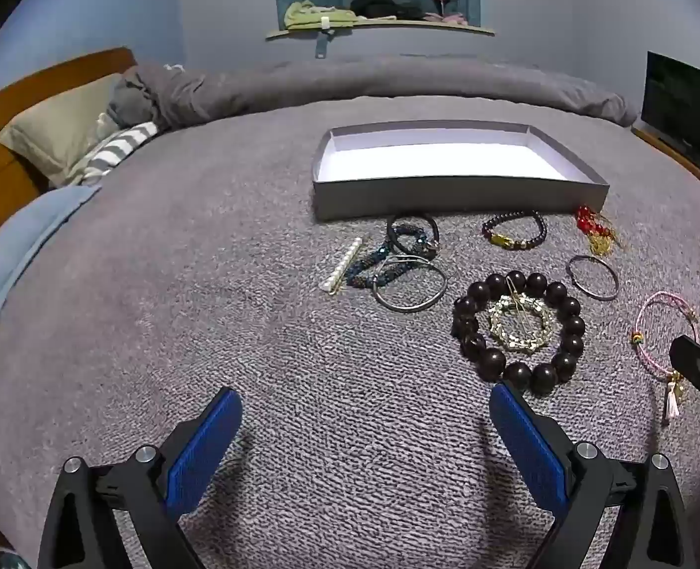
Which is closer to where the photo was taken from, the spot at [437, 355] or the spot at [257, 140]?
the spot at [437, 355]

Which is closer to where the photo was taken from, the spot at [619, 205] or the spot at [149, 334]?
the spot at [149, 334]

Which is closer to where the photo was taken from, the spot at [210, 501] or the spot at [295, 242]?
the spot at [210, 501]

